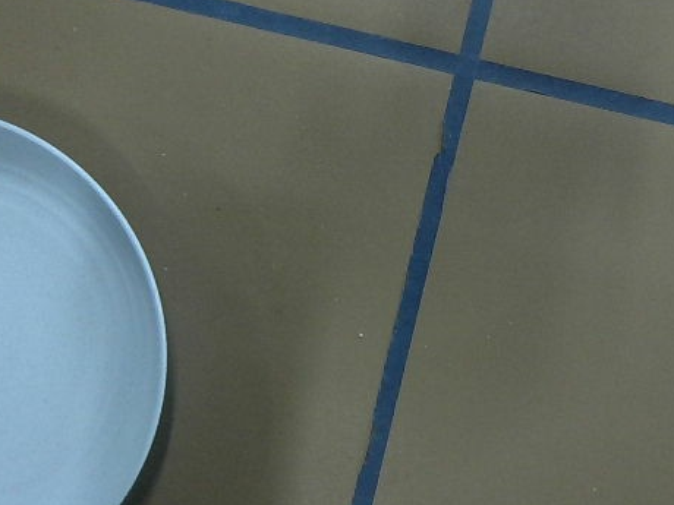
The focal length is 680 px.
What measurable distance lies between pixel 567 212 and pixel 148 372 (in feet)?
0.702

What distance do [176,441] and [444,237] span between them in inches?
6.51

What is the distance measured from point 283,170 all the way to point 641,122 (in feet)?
0.582

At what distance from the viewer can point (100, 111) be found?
0.337 m

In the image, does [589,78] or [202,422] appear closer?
[589,78]

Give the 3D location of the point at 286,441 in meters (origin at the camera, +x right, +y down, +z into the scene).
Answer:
(-0.024, 0.092, 0.340)

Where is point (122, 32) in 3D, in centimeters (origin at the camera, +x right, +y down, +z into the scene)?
(-10.5, -10.8, 33.4)

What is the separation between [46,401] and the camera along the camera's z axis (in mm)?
341

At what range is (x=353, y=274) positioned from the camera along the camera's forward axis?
33.4 cm

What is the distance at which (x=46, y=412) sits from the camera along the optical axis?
34.1 centimetres

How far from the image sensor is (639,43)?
1.048ft

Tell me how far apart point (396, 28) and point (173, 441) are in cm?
23.1

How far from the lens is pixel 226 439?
342 millimetres

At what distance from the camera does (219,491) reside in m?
0.344

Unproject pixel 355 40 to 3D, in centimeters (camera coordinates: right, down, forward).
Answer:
(0.9, -10.4, 32.7)

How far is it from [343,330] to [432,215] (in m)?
0.071

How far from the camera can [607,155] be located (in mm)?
323

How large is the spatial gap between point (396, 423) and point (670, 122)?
0.200m

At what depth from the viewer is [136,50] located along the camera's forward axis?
13.14 inches
